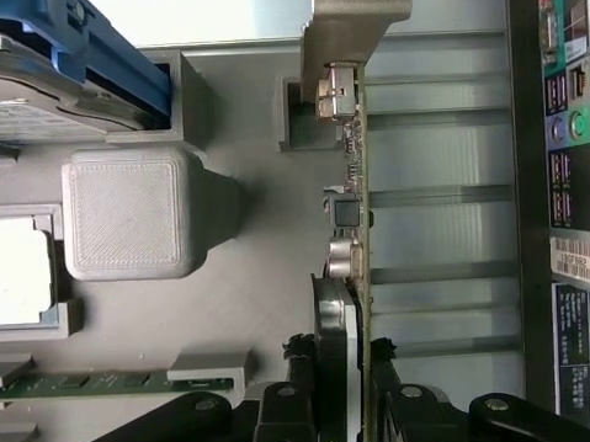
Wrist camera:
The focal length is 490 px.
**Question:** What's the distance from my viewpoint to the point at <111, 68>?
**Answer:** approx. 14.2 centimeters

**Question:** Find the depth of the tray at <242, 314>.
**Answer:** approx. 24.8 centimeters

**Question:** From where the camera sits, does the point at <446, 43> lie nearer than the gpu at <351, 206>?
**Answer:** no

